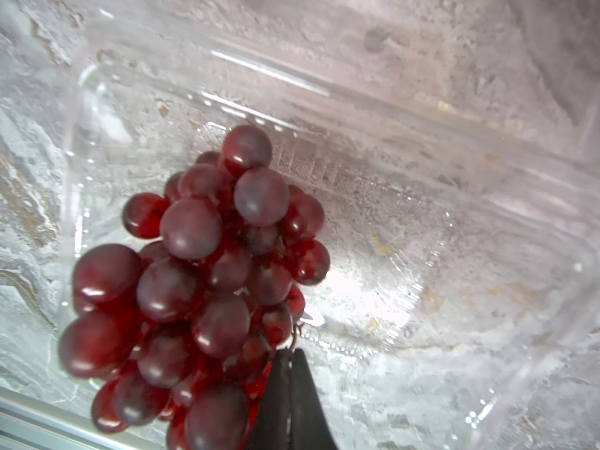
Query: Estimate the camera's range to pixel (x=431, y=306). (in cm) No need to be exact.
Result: approximately 15 centimetres
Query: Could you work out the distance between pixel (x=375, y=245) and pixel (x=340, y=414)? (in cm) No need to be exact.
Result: approximately 12 centimetres
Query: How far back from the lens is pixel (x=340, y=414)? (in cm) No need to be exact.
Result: approximately 18 centimetres
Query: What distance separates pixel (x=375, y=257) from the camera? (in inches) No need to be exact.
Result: approximately 6 inches
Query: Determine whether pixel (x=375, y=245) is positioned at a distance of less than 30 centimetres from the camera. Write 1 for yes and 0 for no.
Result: 1
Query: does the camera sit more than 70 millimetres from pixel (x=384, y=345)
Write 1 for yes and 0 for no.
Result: 1
